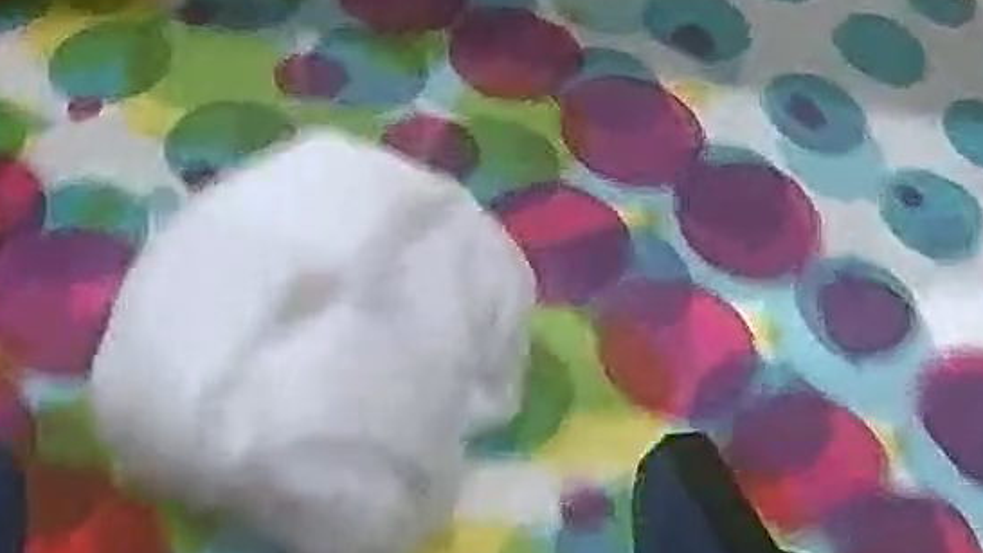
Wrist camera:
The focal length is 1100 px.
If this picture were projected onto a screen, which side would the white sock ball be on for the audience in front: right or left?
Left
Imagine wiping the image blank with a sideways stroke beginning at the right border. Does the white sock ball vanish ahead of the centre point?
No
